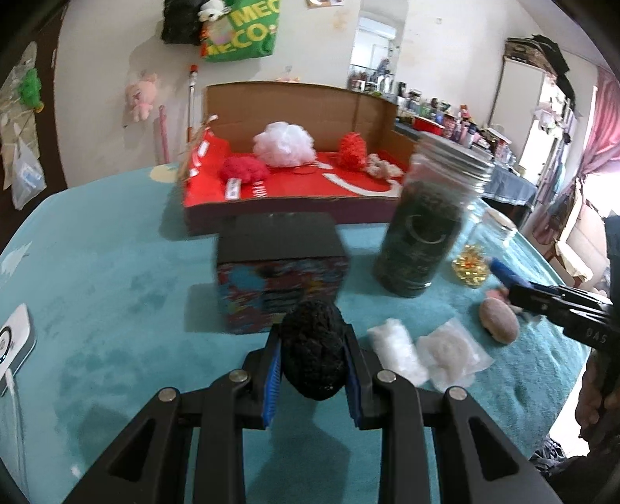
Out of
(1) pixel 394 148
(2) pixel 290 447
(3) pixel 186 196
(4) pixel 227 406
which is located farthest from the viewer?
(1) pixel 394 148

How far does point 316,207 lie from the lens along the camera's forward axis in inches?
9.08

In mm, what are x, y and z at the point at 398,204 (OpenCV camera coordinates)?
(67, -37, 173)

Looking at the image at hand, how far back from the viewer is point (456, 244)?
0.28m

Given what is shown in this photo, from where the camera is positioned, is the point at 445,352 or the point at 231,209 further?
the point at 231,209

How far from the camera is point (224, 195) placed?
0.26m

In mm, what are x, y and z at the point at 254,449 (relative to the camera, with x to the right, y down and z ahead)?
(-30, 102, 92)

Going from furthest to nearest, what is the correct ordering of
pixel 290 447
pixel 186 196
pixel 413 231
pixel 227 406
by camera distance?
pixel 186 196
pixel 413 231
pixel 290 447
pixel 227 406

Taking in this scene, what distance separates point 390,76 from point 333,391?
5.247 ft

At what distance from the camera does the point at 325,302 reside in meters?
0.11

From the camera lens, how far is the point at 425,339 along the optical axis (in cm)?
15.4

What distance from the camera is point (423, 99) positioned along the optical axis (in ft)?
4.06

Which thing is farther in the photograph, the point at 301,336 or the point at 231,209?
the point at 231,209

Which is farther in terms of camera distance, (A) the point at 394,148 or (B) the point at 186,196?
(A) the point at 394,148

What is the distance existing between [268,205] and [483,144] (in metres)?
1.63

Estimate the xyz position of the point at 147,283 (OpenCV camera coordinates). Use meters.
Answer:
(-0.135, 0.024, 0.166)

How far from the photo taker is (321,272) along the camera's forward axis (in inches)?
4.93

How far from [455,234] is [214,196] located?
0.24m

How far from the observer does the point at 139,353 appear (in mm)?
120

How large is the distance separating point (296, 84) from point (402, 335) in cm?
42.5

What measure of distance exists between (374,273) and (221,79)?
4.168ft

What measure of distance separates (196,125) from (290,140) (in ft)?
3.49

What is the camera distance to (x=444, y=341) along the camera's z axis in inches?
5.90
